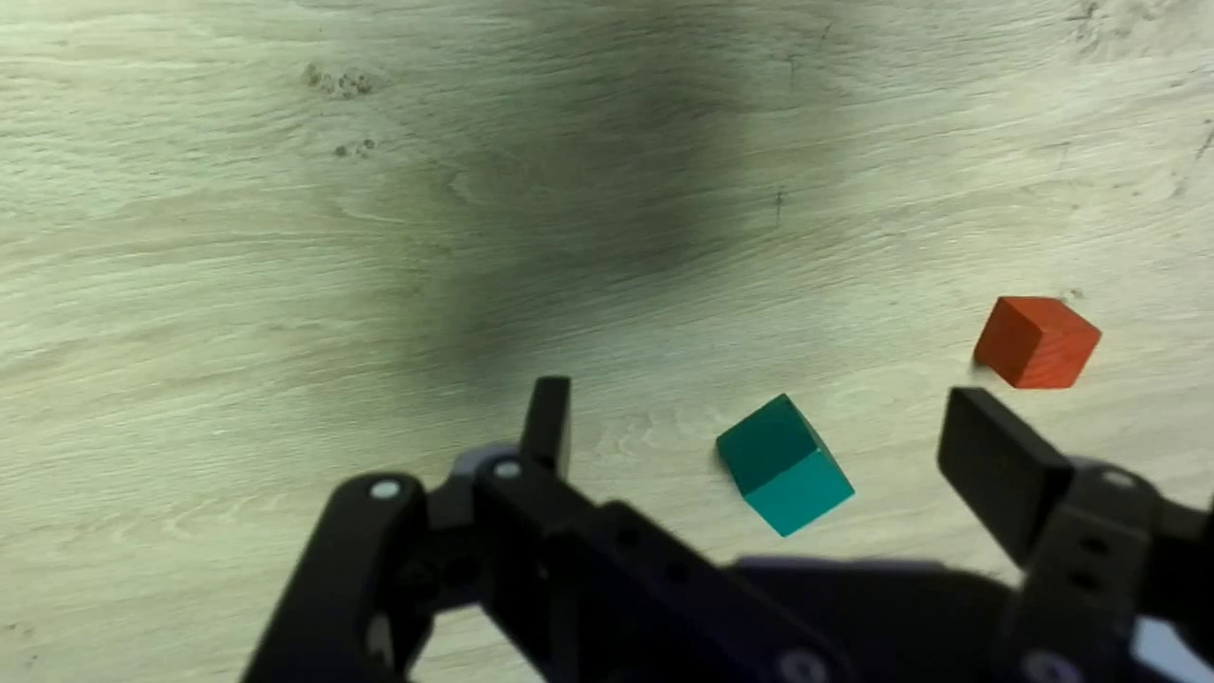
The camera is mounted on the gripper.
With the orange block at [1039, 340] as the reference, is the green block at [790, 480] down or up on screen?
down
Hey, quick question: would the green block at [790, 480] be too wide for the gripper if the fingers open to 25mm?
yes
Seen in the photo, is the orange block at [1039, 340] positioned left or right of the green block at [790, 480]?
right
